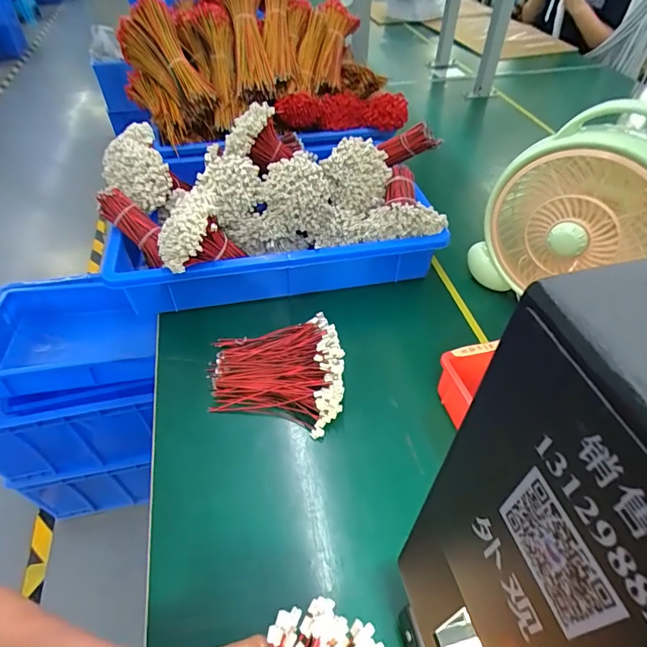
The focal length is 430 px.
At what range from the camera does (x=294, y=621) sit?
0.279 metres

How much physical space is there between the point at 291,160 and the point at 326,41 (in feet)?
1.413

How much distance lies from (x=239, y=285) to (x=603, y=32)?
5.890 feet

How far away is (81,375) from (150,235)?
437 mm

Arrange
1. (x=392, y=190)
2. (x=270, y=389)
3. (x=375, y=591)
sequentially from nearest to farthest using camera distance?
1. (x=375, y=591)
2. (x=270, y=389)
3. (x=392, y=190)

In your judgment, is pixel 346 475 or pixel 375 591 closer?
pixel 375 591

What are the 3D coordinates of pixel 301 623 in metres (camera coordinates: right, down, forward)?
(-0.014, 0.193, 0.279)

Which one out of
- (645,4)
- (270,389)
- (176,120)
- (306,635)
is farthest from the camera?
(645,4)

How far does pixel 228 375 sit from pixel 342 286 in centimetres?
21.8

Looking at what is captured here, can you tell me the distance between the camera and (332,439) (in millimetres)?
453

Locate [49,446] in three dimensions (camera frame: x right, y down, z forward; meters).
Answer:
(-0.568, 0.256, 0.899)

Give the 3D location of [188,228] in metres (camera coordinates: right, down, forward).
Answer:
(-0.144, -0.102, 0.464)

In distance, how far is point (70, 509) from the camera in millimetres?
1071

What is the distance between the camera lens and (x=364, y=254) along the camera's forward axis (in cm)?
56.1

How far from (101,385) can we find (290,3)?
2.787 feet

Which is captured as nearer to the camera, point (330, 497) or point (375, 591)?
point (375, 591)

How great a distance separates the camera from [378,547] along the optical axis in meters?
0.377

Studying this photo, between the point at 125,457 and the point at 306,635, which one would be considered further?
the point at 125,457

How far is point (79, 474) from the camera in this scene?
3.092ft

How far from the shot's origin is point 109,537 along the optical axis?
107.6 cm

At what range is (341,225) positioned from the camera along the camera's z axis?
1.947 feet

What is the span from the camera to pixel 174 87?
74.5 centimetres

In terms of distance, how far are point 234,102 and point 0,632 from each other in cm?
70.9
